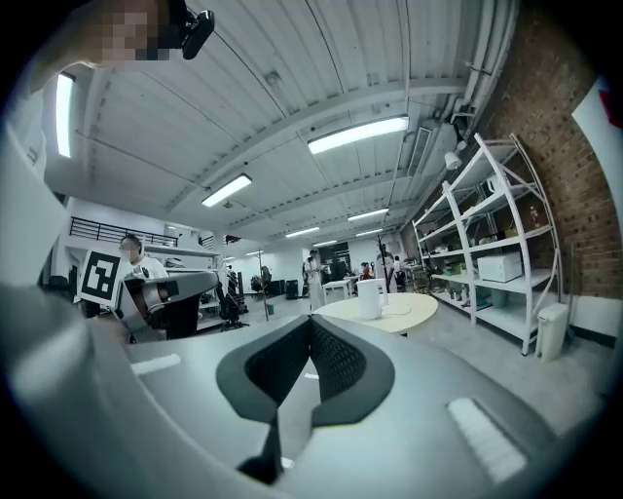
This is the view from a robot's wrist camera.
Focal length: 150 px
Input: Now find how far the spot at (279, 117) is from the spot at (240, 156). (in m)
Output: ~0.72 metres
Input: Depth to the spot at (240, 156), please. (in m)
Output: I'd say 1.70 metres.
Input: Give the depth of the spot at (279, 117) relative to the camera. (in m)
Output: 1.45 metres from the camera.
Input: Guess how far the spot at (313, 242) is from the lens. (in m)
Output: Somewhere near 5.84 metres.
